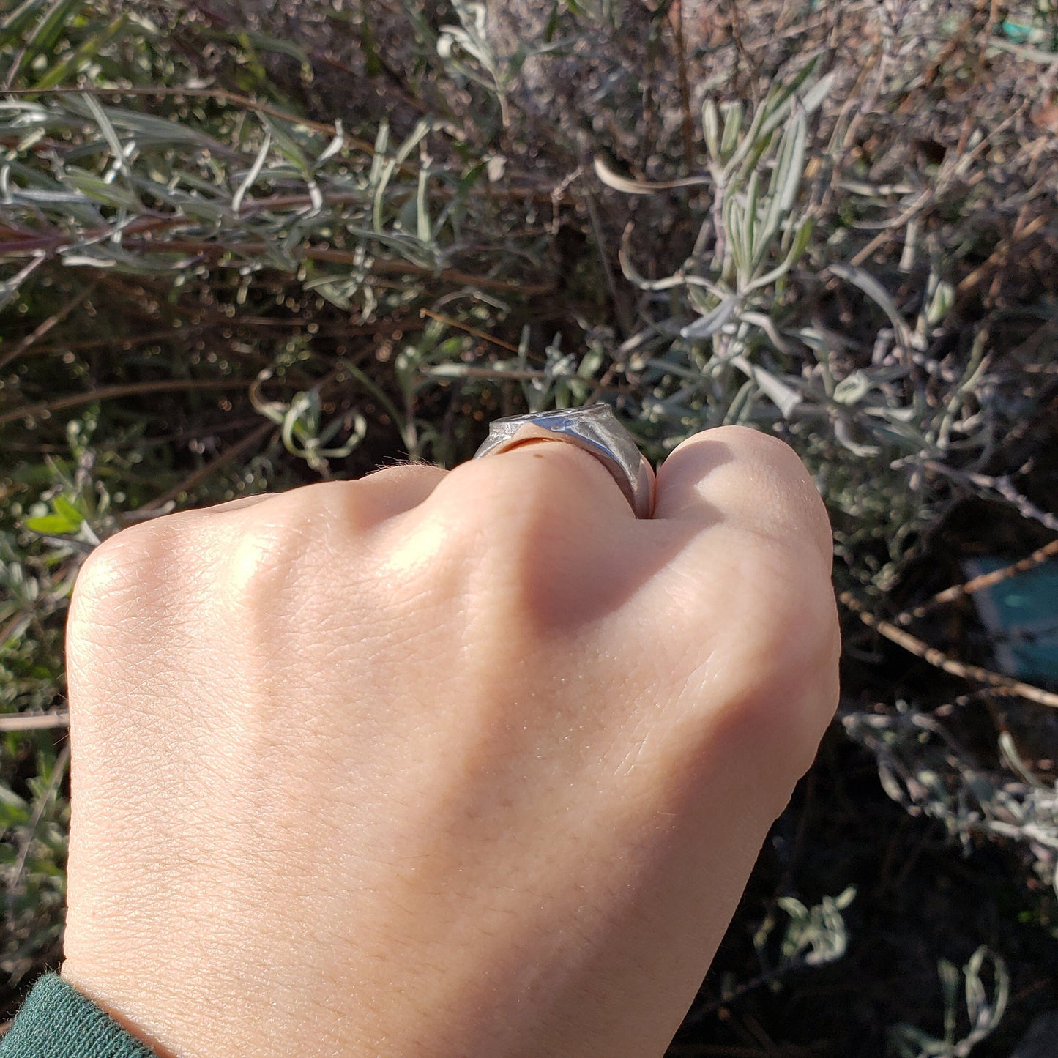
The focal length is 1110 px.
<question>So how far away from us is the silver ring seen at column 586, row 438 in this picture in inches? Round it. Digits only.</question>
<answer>5</answer>
